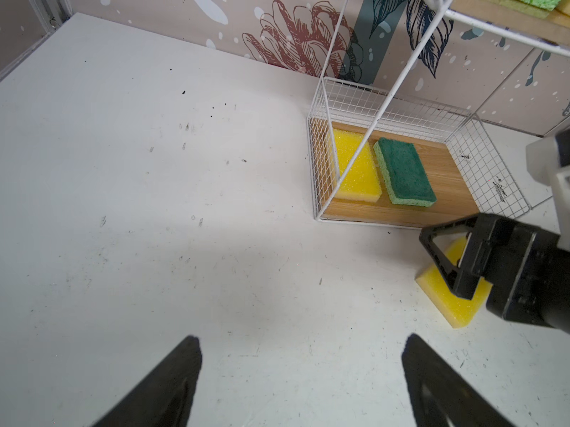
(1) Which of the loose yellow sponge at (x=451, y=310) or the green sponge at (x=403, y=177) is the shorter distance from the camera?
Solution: The nearer one is the loose yellow sponge.
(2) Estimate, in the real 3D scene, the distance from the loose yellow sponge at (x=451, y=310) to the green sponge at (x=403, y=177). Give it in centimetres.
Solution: 18.4 cm
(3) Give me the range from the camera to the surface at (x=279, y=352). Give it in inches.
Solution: It's 9.7 in away.
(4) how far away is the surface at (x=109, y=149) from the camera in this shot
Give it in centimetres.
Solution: Around 32.3 cm.
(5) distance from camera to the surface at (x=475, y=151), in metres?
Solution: Somewhere near 0.503 m.
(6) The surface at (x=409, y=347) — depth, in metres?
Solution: Roughly 0.088 m from the viewpoint.
